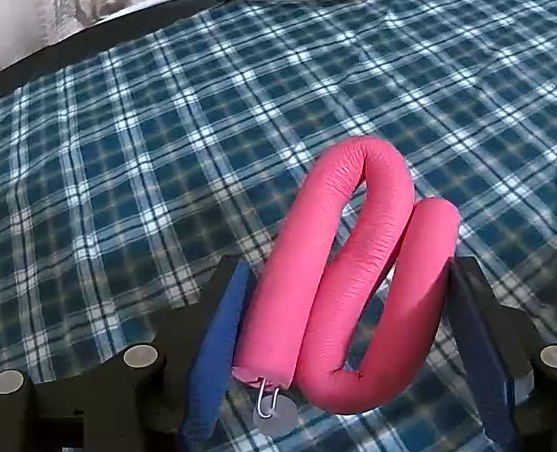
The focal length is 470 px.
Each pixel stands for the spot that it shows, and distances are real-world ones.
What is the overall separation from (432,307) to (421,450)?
0.223 ft

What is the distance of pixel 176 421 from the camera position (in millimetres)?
74

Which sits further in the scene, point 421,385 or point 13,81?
point 13,81

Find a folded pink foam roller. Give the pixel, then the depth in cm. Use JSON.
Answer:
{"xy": [357, 275], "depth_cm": 11.5}

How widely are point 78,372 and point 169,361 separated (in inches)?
4.69

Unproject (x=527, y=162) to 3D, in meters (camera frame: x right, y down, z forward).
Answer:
(0.123, -0.028, 0.208)

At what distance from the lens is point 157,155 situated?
248mm

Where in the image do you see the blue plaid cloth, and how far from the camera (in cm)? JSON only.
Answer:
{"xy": [116, 205], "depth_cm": 23.0}

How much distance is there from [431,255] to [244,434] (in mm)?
96

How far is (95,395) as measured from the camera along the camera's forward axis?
7.5 centimetres

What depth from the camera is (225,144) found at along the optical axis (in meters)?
0.246

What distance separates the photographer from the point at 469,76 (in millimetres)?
253

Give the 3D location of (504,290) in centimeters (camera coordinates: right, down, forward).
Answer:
(9.0, 2.9, 17.3)

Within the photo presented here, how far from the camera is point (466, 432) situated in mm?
144

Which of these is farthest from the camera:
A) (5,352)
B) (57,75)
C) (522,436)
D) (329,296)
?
(57,75)

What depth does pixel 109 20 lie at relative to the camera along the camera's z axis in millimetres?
343

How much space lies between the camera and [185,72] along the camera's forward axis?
0.292 m

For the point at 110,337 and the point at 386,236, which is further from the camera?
the point at 110,337

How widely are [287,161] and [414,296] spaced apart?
13.5 centimetres
